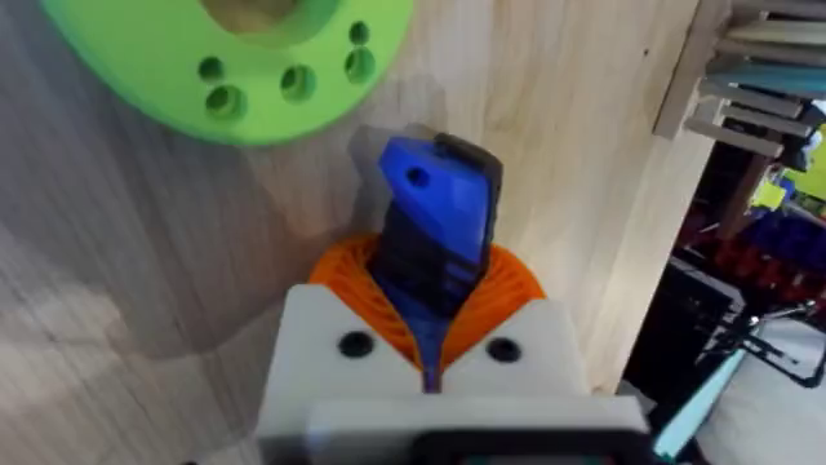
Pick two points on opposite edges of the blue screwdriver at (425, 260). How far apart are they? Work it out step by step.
Physical size ≈ 4.4 cm
Opposite edges: (372, 253), (485, 270)
Apparent size = √((485 - 372)² + (270 - 253)²) = 114 px
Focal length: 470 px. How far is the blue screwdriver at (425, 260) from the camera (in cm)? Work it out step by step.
Depth = focal length · physical size / apparent size = 470 · 4.4 / 114 = 18.1 cm
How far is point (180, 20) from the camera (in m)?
0.101
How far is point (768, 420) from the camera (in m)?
2.146
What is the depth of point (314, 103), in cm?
13.1
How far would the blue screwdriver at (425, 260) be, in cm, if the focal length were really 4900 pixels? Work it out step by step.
Depth = focal length · physical size / apparent size = 4900 · 4.4 / 114 = 189.1 cm
